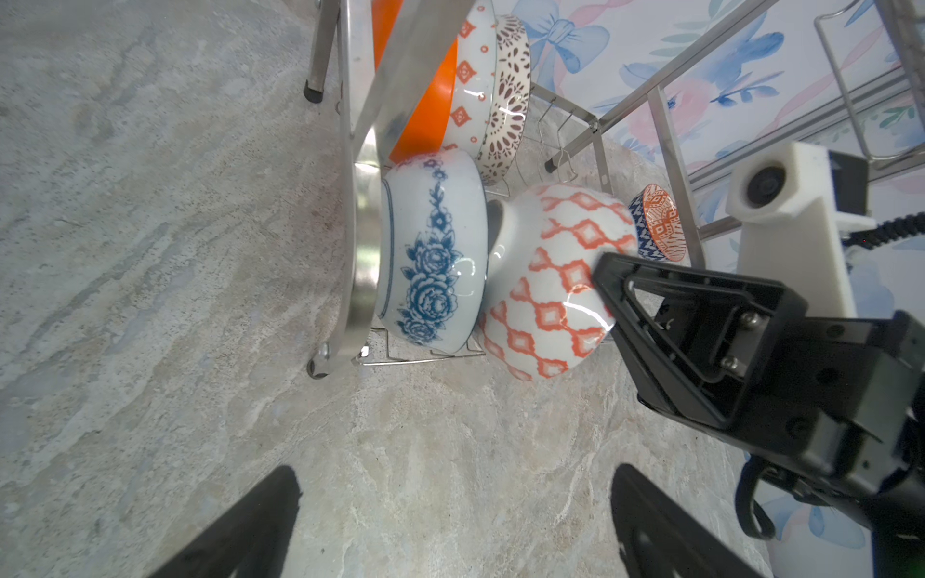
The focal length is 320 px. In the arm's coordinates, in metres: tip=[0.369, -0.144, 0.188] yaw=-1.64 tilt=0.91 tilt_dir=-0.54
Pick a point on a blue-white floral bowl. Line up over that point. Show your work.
Blue-white floral bowl: at (430, 251)
Where the gripper would land: (330, 440)
Offset right in the picture: about 0.008 m
Offset up in the picture: about 0.085 m
Picture right, in the arm's axes = (cos(yaw), sin(yaw)) = (cos(-1.64), sin(-1.64)) = (-0.069, -0.998)
Picture up, in the arm's axes = (-sin(yaw), cos(yaw)) = (0.998, -0.069)
Move = offset right * picture right + offset up * picture up = 0.008 * (-0.069, -0.998) + 0.085 * (0.998, -0.069) = (0.084, -0.014) m
Goal = tip + move = (0.369, -0.144) + (0.084, -0.014) = (0.453, -0.158) m
Distance to move = sqrt(0.084^2 + (-0.014)^2) = 0.085 m
Lined up already (within 0.02 m)? 0.085 >= 0.02, so no
